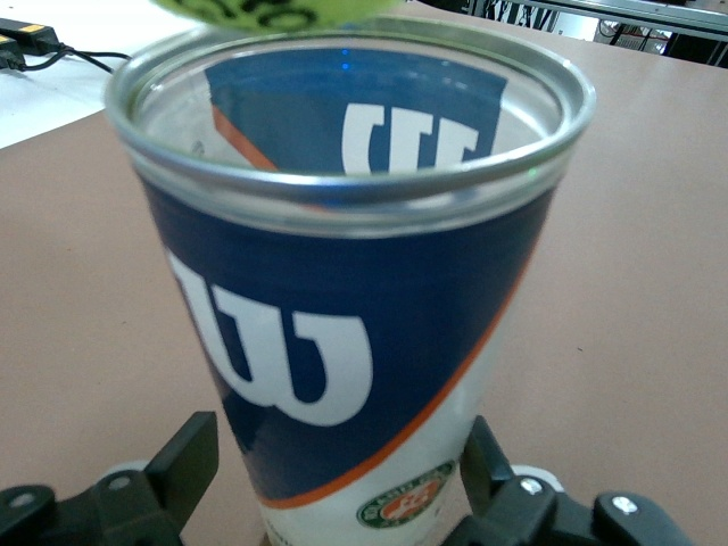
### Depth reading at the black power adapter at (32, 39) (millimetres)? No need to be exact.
625

